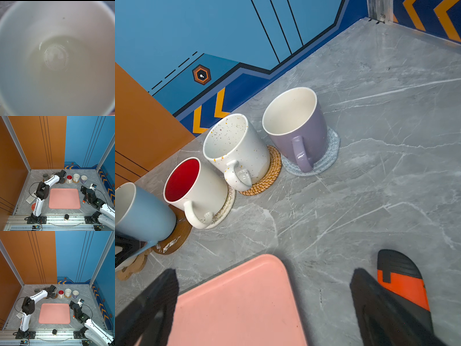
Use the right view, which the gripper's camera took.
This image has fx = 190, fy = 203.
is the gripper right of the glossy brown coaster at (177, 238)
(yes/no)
Yes

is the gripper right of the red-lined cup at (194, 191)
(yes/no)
Yes

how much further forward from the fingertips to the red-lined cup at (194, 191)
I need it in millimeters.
201 millimeters

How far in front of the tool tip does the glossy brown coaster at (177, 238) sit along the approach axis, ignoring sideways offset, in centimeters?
22.0 centimeters

